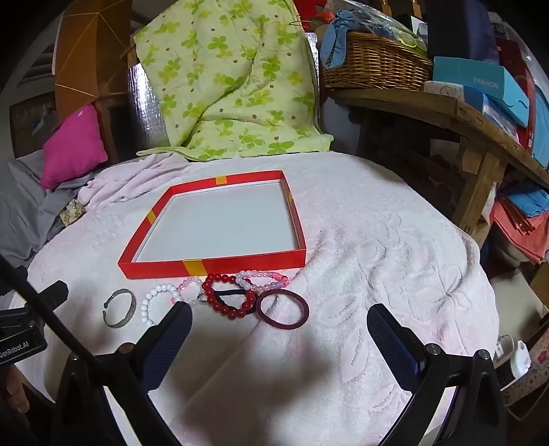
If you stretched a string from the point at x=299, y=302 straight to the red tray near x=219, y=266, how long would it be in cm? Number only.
10.4
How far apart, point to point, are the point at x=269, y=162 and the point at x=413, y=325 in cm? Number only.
57.3
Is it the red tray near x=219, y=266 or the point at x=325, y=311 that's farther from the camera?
red tray near x=219, y=266
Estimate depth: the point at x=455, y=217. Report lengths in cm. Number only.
43.6
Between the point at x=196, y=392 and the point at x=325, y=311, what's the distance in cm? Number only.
15.6
